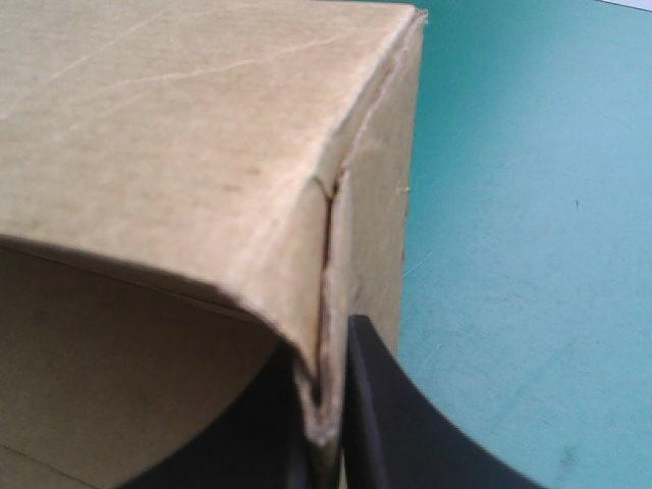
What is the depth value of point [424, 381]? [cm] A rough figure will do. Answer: 24 centimetres from the camera.
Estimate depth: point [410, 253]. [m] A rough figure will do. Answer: Close to 0.28 metres.
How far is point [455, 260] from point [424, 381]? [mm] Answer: Straight line: 69 millimetres.
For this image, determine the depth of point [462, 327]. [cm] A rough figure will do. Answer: 25 centimetres.
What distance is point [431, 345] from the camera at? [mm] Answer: About 247 millimetres.
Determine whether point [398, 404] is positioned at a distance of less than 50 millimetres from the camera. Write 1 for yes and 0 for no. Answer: 0
